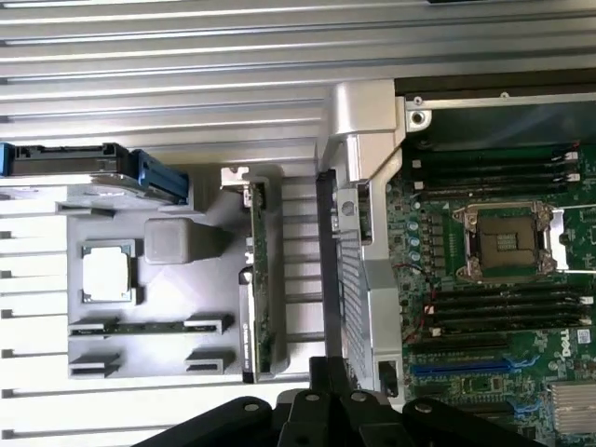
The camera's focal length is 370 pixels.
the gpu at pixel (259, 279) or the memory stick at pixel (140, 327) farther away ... memory stick
